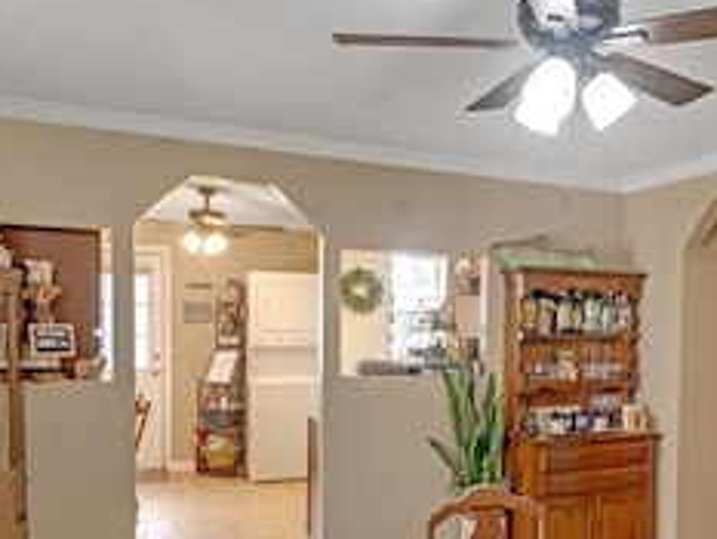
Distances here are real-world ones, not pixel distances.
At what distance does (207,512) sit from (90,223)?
2.97 meters

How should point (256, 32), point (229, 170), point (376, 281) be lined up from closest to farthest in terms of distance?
1. point (256, 32)
2. point (229, 170)
3. point (376, 281)

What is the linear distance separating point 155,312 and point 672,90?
6.56 m

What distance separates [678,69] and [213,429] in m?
5.92

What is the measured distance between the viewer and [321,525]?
4374 mm

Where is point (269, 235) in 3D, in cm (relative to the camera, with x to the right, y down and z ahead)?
(-77, -29, 819)

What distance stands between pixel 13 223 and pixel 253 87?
4.44ft

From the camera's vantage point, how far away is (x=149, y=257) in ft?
26.1

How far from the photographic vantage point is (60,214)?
409 cm

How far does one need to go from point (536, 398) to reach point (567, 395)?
0.22 metres

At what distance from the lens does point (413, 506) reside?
444 centimetres

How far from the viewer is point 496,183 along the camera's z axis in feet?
15.5

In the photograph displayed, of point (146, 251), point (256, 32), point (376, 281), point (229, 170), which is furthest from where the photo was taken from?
point (146, 251)

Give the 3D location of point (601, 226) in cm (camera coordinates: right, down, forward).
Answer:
(156, -27, 496)

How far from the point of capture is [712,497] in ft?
14.4

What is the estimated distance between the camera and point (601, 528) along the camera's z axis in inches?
171

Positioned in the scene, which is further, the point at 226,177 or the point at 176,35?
the point at 226,177

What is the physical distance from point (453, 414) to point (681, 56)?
7.82ft

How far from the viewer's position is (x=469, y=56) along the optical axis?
289cm

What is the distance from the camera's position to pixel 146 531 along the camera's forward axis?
5773mm

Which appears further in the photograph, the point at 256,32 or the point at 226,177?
the point at 226,177

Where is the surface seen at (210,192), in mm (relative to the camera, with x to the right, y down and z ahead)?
(-1014, -542, 6440)

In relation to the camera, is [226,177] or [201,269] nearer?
[226,177]
